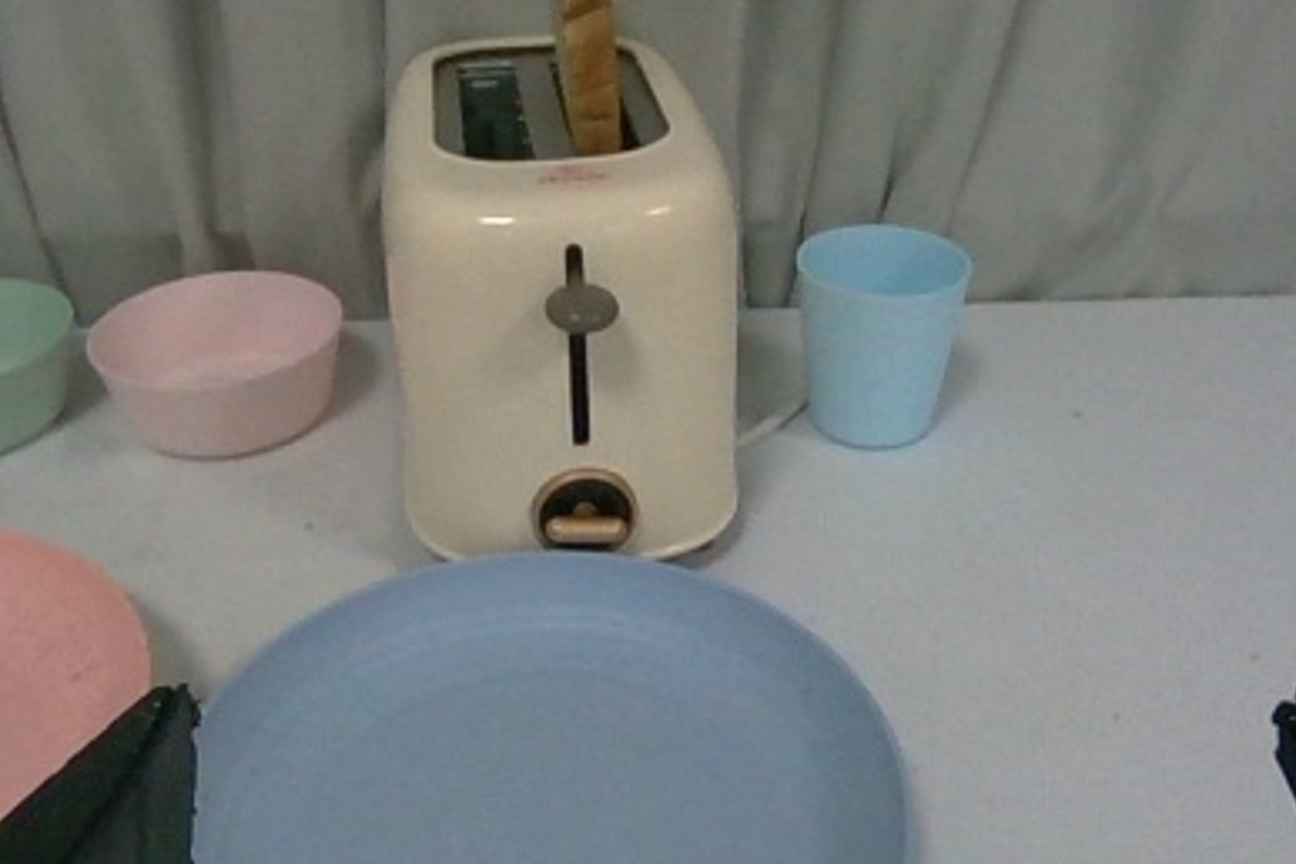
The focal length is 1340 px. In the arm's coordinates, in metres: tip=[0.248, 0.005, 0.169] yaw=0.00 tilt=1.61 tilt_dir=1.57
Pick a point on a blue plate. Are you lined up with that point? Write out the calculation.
Blue plate: at (540, 828)
Where the gripper would land if lowered vertically: below the picture
Offset right in the picture ≈ -0.028 m
Offset up in the picture ≈ 0.228 m
Picture right, in the arm's axes = (cos(yaw), sin(yaw)) = (cos(0.00), sin(0.00)) = (1.000, 0.000)
Picture up, in the arm's axes = (-sin(yaw), cos(yaw)) = (0.000, 1.000)
Move = offset right × picture right + offset up × picture up = -0.028 × (1.000, 0.000) + 0.228 × (0.000, 1.000) = (-0.028, 0.228) m
Target = tip + move = (0.248, 0.005) + (-0.028, 0.228) = (0.220, 0.233) m
Length of the move = √((-0.028)² + 0.228²) = 0.230 m
Lined up (within 0.02 m)? 0.230 ≥ 0.02, so no
